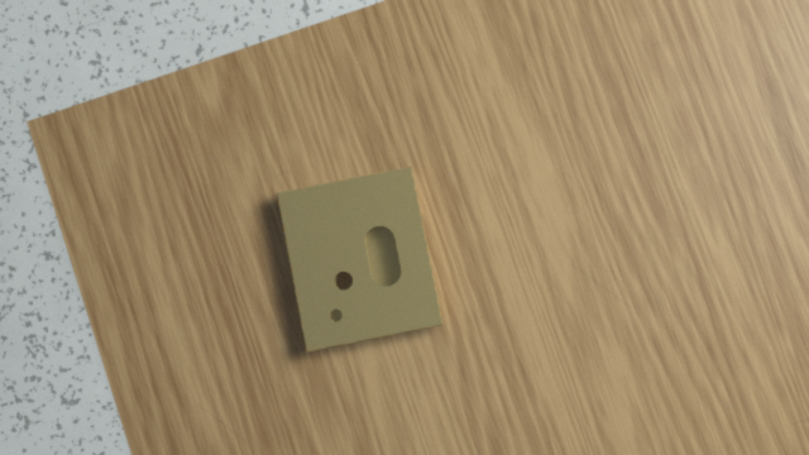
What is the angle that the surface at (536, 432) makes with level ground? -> Roughly 0 deg
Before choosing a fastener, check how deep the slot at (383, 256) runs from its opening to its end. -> Roughly 0.9 centimetres
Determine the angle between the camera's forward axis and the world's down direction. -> Roughly 5 deg
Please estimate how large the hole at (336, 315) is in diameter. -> Roughly 0.6 centimetres
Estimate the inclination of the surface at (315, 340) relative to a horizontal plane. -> Roughly 0 deg
